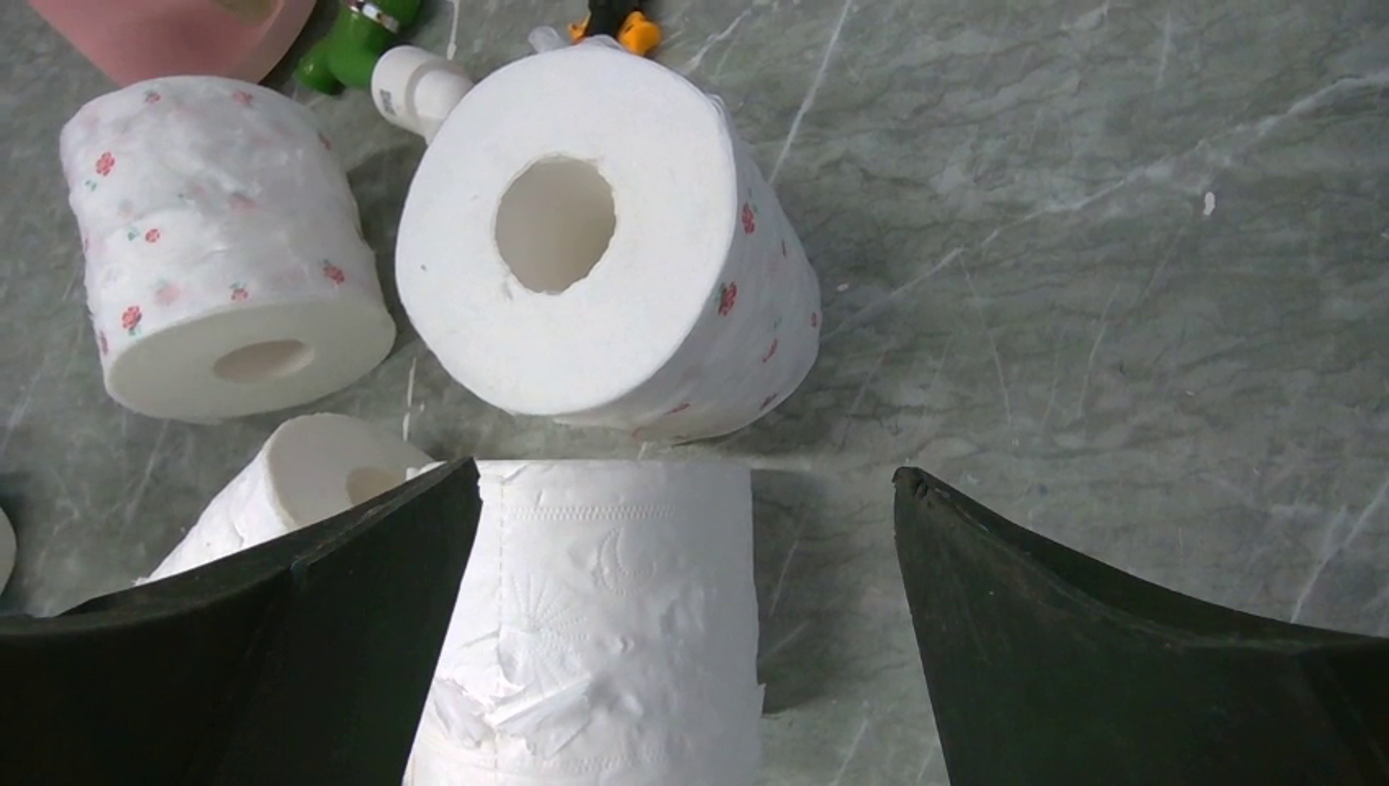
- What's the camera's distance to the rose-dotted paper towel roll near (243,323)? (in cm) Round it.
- Estimated at 28cm.
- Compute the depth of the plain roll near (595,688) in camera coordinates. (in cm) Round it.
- Roughly 19cm from the viewpoint.
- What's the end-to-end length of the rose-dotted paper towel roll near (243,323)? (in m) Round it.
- around 0.15m
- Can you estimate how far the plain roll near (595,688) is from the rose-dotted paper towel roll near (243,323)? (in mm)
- About 208mm apart.
